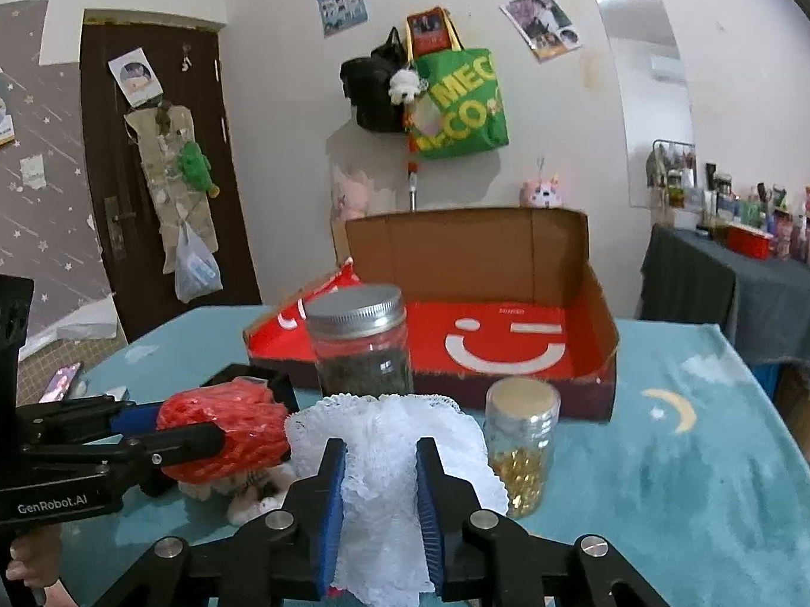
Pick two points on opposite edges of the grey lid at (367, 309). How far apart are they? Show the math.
Real span ≈ 5.3 cm
Opposite edges: (306, 320), (403, 304)
Apparent span = √((403 − 306)² + (320 − 304)²) = 98 px
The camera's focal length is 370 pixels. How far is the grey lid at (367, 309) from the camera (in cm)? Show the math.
Distance from the camera = focal length × real span ÷ apparent span = 370 × 5.3 ÷ 98 = 20.0 cm
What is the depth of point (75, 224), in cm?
88.6
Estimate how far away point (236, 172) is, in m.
1.61
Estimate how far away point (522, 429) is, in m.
0.17
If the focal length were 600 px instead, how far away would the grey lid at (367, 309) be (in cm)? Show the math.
Distance from the camera = focal length × real span ÷ apparent span = 600 × 5.3 ÷ 98 = 32.4 cm
